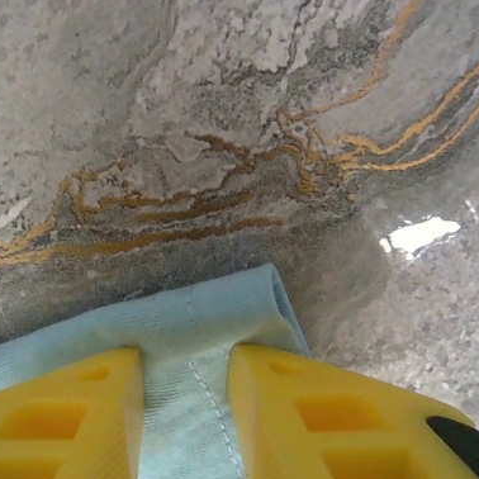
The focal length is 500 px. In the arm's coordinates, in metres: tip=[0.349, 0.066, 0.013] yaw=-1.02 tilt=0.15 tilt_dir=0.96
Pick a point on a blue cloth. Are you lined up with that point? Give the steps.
Blue cloth: at (186, 328)
Where the gripper would land: (192, 367)
Gap right in the picture ~ -0.001 m
Gap up in the picture ~ 0.012 m
Picture right, in the arm's axes = (cos(yaw), sin(yaw)) = (cos(-1.02), sin(-1.02)) = (0.523, -0.852)
Picture up, in the arm's axes = (-sin(yaw), cos(yaw)) = (0.852, 0.523)
Move = gap right * picture right + gap up * picture up = -0.001 * (0.523, -0.852) + 0.012 * (0.852, 0.523) = (0.010, 0.007) m
New position = tip + move = (0.349, 0.066) + (0.010, 0.007) = (0.359, 0.073) m
Distance to move = sqrt(0.010**2 + 0.007**2) = 0.012 m
Lined up (within 0.02 m)? 0.012 < 0.02, so yes
